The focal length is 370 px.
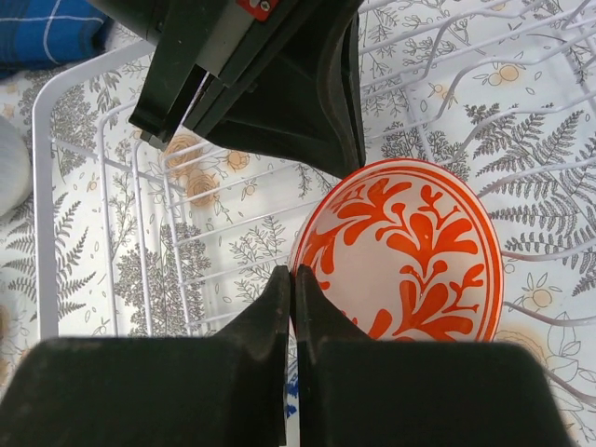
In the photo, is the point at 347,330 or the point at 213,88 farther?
the point at 213,88

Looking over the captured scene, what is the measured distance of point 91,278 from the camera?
31.5cm

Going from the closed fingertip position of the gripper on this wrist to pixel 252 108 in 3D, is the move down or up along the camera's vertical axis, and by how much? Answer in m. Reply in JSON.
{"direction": "up", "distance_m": 0.064}

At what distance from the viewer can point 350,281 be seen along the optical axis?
7.64 inches

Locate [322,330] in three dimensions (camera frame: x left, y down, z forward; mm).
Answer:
(-5, 23, 82)

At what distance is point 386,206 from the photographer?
0.627 ft

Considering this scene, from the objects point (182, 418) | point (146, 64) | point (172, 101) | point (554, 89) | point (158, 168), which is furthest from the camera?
point (146, 64)

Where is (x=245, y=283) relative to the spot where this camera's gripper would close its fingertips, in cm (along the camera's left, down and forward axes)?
(3.8, 2.3, 12.6)

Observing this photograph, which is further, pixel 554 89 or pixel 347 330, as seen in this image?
pixel 554 89

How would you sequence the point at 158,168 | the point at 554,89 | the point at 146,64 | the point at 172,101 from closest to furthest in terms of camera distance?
the point at 172,101 → the point at 554,89 → the point at 158,168 → the point at 146,64

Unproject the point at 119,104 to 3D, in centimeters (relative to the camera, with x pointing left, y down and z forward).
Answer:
(17.2, -11.8, 35.0)

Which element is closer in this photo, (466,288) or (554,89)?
(466,288)

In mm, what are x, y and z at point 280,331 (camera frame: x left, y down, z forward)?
(4, 24, 83)

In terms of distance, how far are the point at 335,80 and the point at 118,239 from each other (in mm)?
264

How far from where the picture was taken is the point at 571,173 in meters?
0.231

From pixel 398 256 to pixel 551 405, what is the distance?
17.4 centimetres

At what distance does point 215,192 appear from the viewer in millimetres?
299

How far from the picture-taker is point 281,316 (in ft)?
0.302

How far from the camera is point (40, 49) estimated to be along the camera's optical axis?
0.354m

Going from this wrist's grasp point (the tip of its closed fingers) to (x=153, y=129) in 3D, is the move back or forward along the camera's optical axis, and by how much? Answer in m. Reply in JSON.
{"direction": "back", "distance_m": 0.019}

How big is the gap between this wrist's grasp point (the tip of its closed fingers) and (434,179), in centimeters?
8.3

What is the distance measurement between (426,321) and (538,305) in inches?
3.19

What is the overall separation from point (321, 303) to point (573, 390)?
0.643 ft

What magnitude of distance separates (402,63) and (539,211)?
0.145m

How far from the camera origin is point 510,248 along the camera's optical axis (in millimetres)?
232

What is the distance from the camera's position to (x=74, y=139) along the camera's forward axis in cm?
35.6

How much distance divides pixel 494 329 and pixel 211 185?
22.4 centimetres
